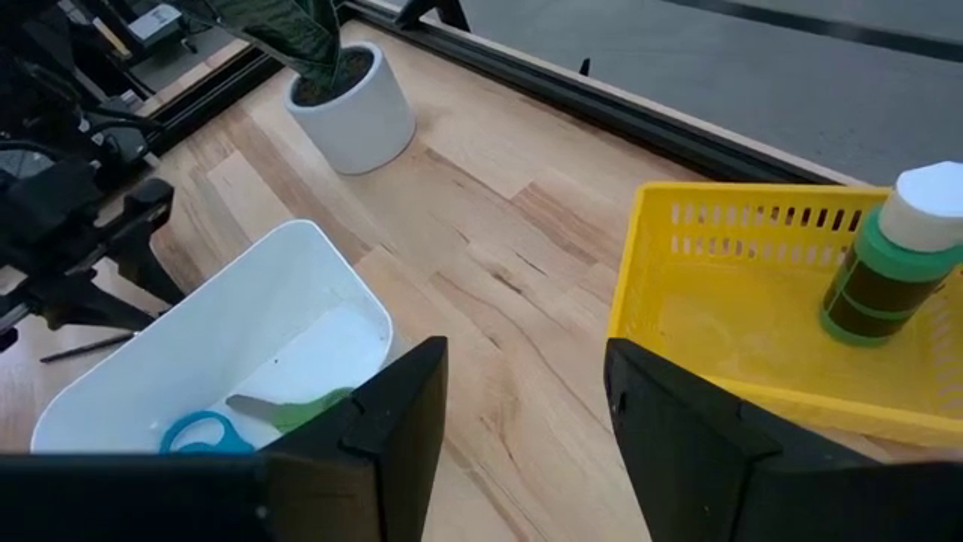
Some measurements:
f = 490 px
Q: If the yellow tray seen at (738, 247) were picked up and set down at the small green paint bottle seen at (905, 255), which way would it have moved across the image: left or right?
A: Right.
Q: From where the camera sits, is the yellow tray seen at (738, 247) closer or farther than the small green paint bottle seen at (905, 255)?
A: Farther.
